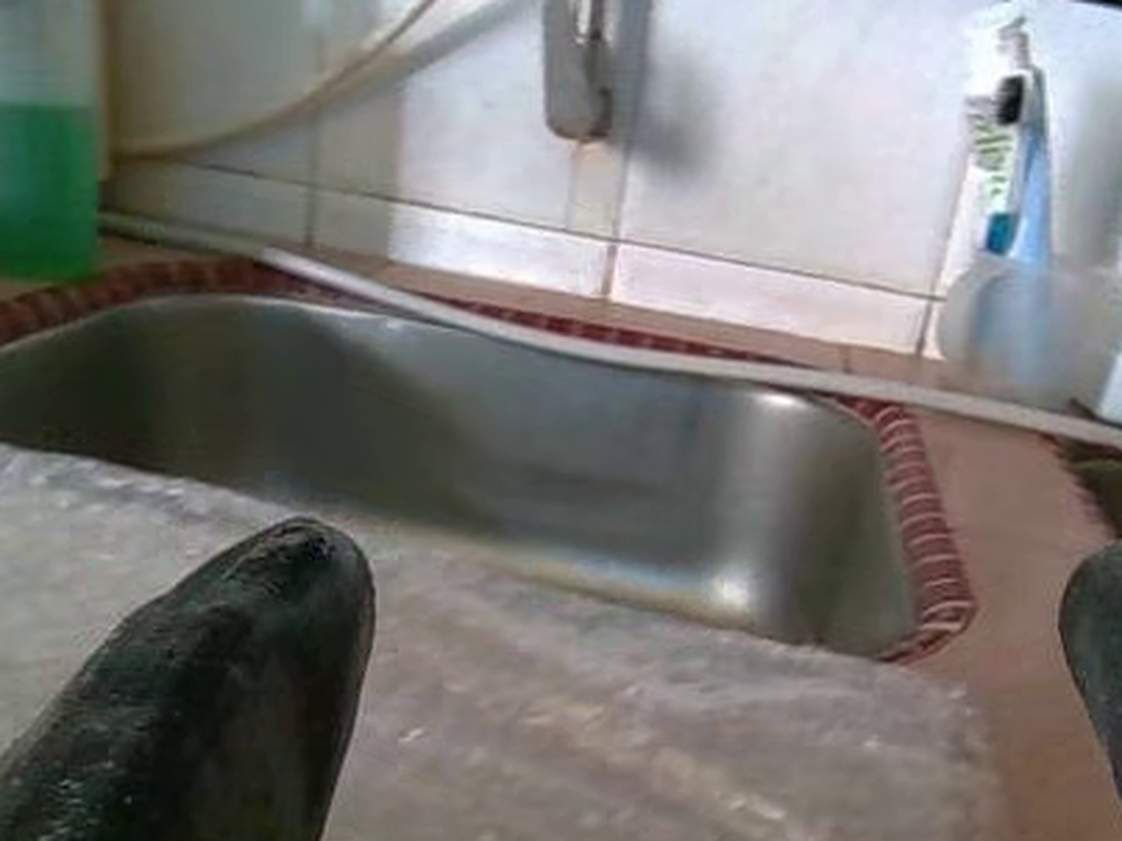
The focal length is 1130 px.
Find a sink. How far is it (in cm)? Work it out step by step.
Location: (427, 449)
Opposite edges: (381, 517), (428, 328)
Span in the image = sqrt((428 - 381)**2 + (517 - 328)**2) = 195 px
True span ~ 11.9 cm
Distance from the camera = focal length * true span / span in the image = 1130 * 11.9 / 195 = 69.0 cm
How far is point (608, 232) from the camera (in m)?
0.685
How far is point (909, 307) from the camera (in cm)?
67.4
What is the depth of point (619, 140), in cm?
66.4
